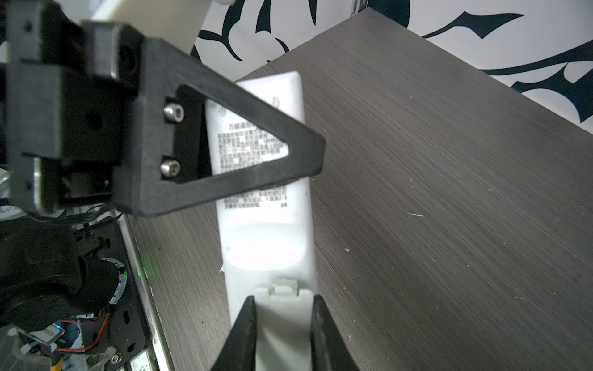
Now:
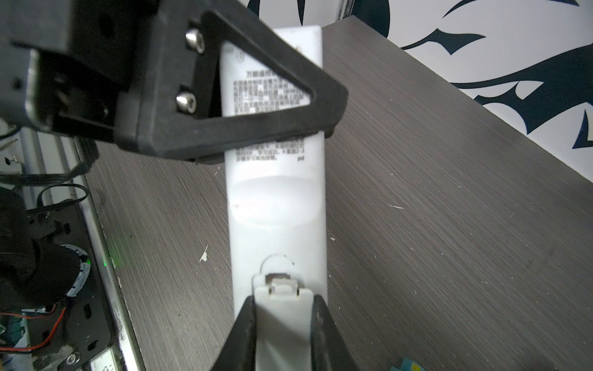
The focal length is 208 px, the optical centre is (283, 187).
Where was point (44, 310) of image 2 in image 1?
[92, 315]
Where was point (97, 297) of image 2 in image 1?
[133, 305]
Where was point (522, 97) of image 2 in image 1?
[572, 81]
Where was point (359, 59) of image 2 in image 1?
[375, 55]
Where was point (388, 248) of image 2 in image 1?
[407, 259]
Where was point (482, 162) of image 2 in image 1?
[520, 160]
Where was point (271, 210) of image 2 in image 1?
[261, 256]
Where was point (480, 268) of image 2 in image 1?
[514, 282]
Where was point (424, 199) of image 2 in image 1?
[448, 205]
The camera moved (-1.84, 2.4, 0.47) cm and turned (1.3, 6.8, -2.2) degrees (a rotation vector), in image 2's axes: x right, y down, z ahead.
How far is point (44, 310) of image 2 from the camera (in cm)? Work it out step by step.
In image 1: (92, 315)
Lens distortion: small, but non-square pixels can throw off triangulation
Depth by eye ≈ 22.8 cm
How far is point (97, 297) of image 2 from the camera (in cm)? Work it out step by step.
In image 1: (133, 305)
Lens distortion: small, but non-square pixels can throw off triangulation
Depth by eye ≈ 24.3 cm
